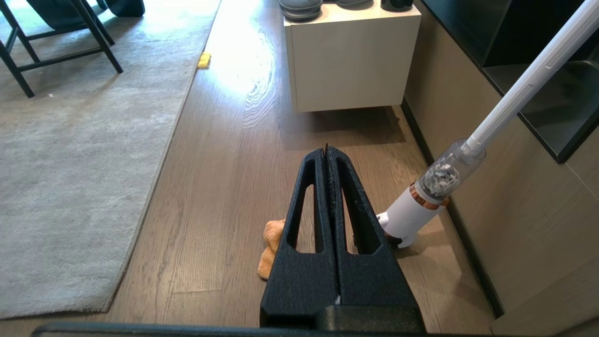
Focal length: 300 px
Ranking point [222, 104] and point [76, 252] by distance from the camera, which comes out farther?
Answer:
point [222, 104]
Ranking point [552, 98] and point [290, 140] by distance from the camera, which comes out farther?
Answer:
point [290, 140]
Ranking point [256, 40] and point [349, 47] by distance from the camera, which comes out farther?
Answer:
point [256, 40]
How far back from the lens is point [144, 170] (cm)? Digits only.
Answer:
103.8
